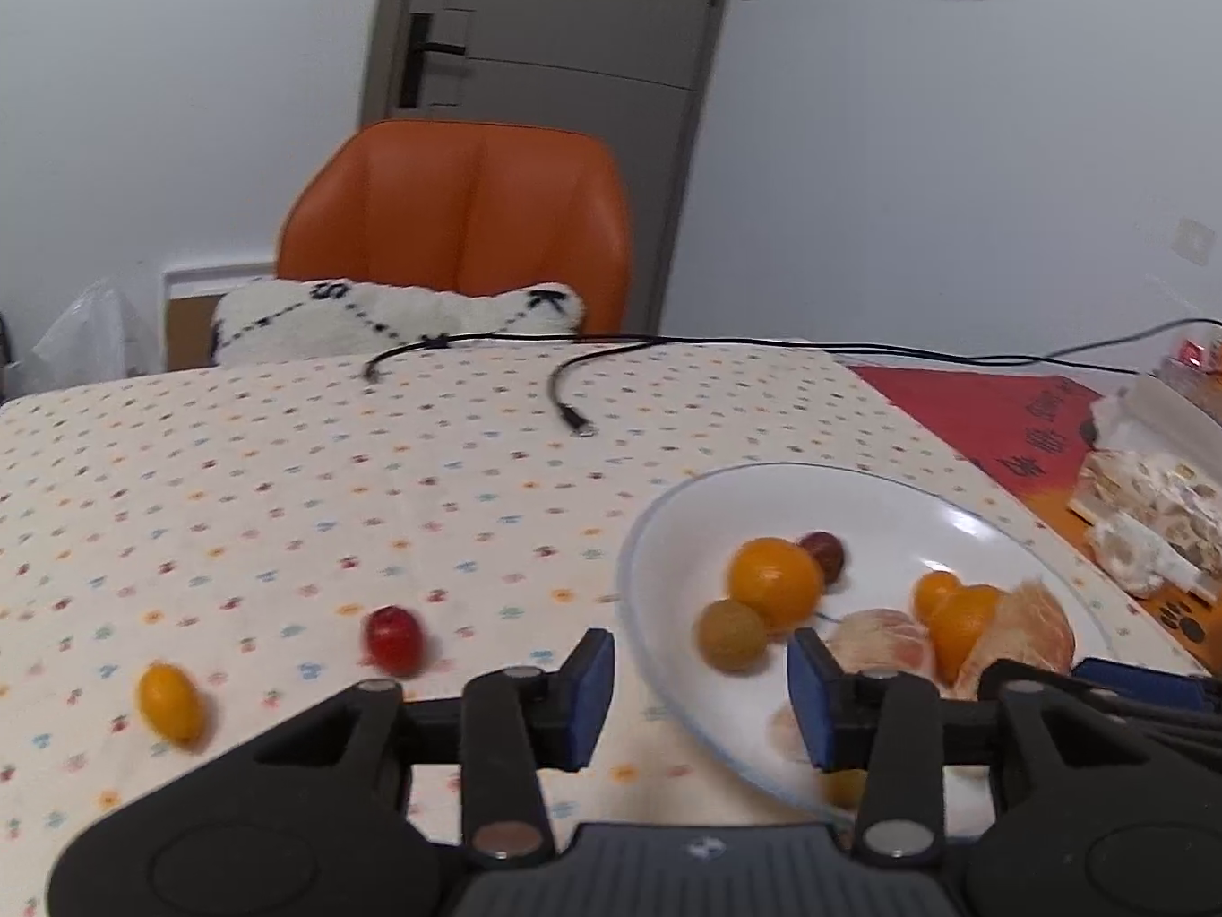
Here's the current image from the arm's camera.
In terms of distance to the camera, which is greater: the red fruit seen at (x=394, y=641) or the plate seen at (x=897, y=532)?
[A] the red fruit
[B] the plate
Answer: B
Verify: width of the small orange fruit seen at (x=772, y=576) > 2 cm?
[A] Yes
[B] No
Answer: A
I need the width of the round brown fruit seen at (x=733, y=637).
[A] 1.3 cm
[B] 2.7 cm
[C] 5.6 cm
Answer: B
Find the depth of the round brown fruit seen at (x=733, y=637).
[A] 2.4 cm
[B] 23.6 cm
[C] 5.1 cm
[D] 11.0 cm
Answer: B
